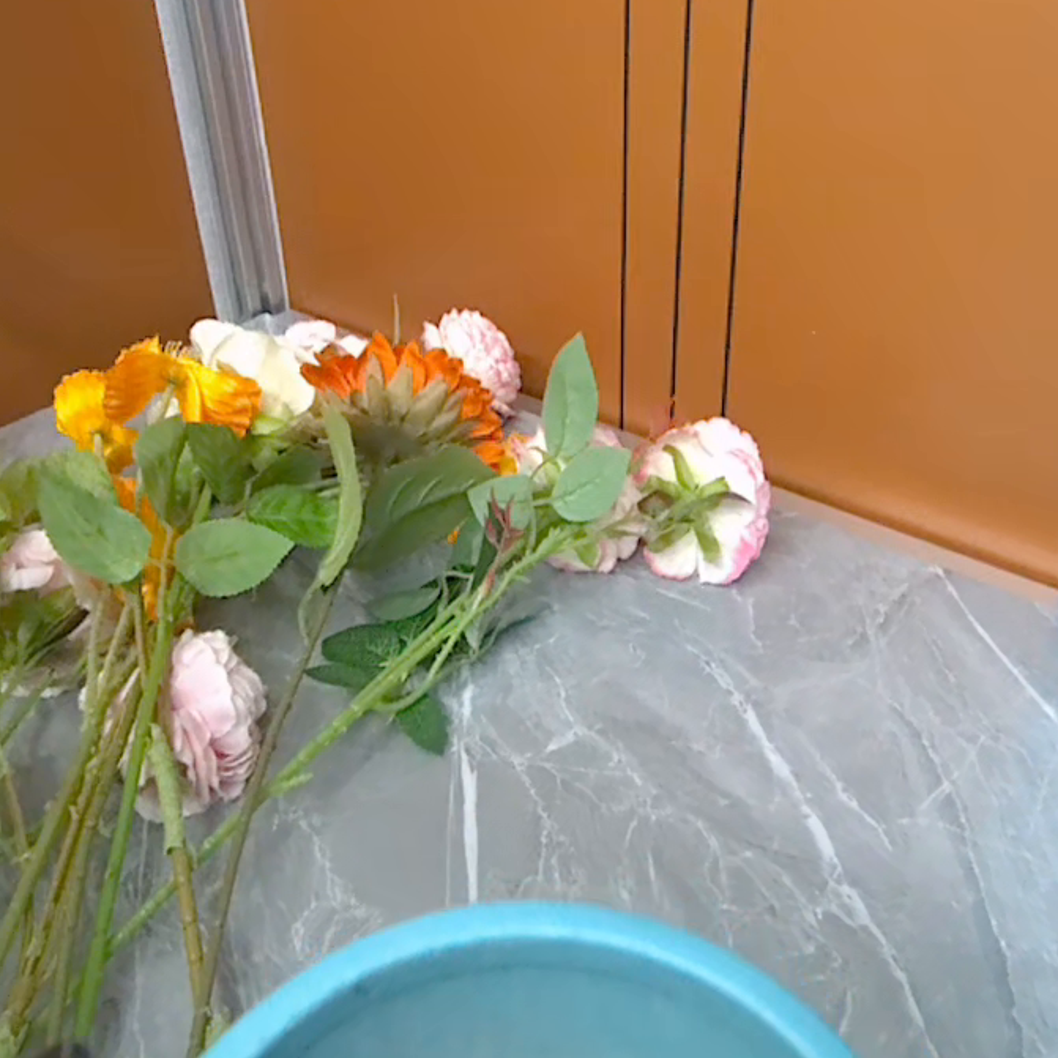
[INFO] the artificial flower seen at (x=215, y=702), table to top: 4 centimeters
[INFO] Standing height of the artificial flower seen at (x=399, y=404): 9 centimeters
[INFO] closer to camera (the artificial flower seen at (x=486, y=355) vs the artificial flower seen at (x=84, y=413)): The artificial flower seen at (x=84, y=413)
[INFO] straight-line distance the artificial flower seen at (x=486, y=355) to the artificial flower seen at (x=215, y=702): 27 centimeters
